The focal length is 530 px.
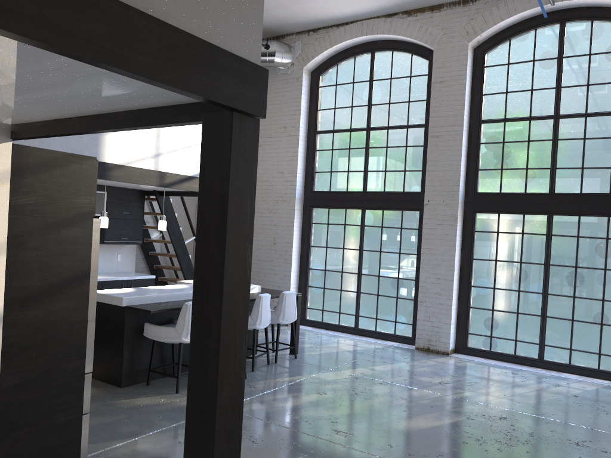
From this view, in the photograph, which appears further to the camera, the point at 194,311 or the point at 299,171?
the point at 299,171

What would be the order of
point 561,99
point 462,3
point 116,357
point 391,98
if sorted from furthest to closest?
point 391,98, point 462,3, point 561,99, point 116,357

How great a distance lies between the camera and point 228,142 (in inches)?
77.3

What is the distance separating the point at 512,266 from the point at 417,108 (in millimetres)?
2968

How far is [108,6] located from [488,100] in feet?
24.9

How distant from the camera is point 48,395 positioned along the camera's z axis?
3457 millimetres

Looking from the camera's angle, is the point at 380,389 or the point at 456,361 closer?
the point at 380,389

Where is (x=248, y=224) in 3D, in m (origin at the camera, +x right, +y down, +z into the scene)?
(-0.22, -0.05, 2.06)

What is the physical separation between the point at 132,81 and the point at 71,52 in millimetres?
576

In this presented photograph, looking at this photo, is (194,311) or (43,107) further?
(43,107)

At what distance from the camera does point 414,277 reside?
8.72 m

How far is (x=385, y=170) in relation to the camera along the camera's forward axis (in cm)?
905

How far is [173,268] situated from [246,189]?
7.89 m

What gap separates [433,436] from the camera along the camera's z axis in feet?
15.5

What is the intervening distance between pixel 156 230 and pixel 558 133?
7008 millimetres

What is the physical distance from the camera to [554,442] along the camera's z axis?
4755 millimetres

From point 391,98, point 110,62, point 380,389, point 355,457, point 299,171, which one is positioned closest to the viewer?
point 110,62

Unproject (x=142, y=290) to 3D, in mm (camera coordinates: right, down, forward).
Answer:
(-1892, 621, 6134)

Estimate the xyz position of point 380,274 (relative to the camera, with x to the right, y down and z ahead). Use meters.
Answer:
(1.29, 0.64, 9.07)

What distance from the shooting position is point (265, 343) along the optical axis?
7.36m

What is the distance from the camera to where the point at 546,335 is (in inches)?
299

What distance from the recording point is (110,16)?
4.90 ft

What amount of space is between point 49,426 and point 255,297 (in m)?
3.53
